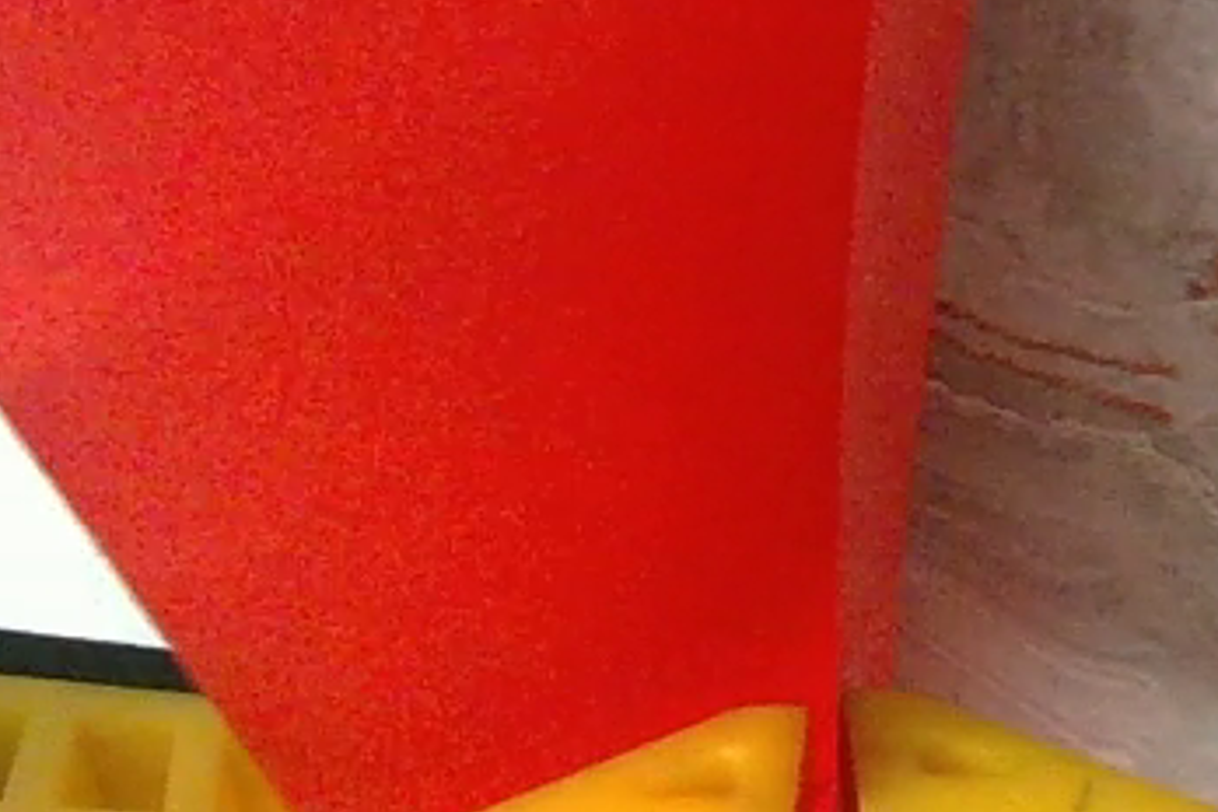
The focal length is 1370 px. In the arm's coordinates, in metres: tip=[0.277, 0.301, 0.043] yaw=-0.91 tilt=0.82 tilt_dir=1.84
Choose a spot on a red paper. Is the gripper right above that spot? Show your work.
Red paper: at (376, 54)
Where the gripper would land: (1051, 641)
Gap right in the image ≈ -0.029 m
Gap up in the image ≈ 0.048 m
Image right, in the arm's axes = (cos(yaw), sin(yaw)) = (cos(-0.91), sin(-0.91)) = (0.614, -0.790)
Image up, in the arm's axes = (-sin(yaw), cos(yaw)) = (0.790, 0.614)
Move = gap right · image right + gap up · image up = -0.029 · (0.614, -0.790) + 0.048 · (0.790, 0.614) = (0.020, 0.052) m
Target = tip + move = (0.277, 0.301) + (0.020, 0.052) = (0.297, 0.353) m
Length of the move = √(0.020² + 0.052²) = 0.056 m
Lined up (within 0.02 m)? 0.056 ≥ 0.02, so no
